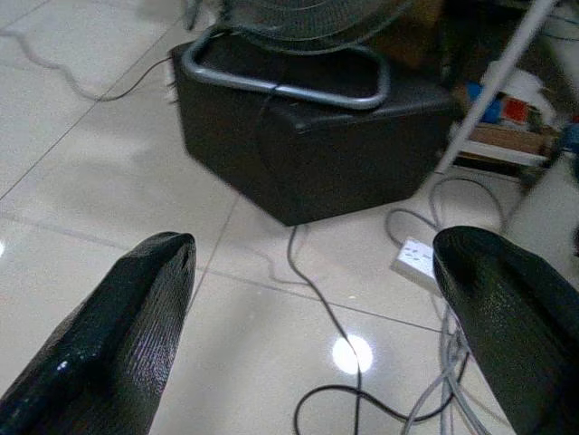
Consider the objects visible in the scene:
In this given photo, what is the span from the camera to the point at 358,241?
0.919 metres

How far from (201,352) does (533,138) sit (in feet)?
3.281

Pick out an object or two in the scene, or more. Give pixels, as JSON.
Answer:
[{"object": "black cable", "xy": [336, 322]}]

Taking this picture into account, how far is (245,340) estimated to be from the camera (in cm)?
74.8

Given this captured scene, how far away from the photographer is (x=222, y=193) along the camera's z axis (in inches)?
38.34

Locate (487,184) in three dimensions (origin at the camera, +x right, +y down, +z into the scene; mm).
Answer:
(591, -88, 1092)

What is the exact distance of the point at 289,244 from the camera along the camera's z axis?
2.923 feet

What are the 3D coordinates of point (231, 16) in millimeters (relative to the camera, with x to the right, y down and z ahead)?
(-106, -373, 700)

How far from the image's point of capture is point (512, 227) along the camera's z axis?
0.958 metres

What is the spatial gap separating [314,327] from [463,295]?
0.721 m

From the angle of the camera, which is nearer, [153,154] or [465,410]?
[465,410]

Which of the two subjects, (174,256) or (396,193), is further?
(396,193)

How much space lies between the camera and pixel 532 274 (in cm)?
7.2

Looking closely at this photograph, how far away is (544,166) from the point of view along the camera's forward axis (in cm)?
100.3

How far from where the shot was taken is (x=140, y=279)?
6.9cm

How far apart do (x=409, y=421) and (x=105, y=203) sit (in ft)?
2.716

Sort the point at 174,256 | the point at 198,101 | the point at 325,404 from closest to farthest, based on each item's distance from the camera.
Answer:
the point at 174,256, the point at 325,404, the point at 198,101

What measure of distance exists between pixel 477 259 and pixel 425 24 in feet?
3.348
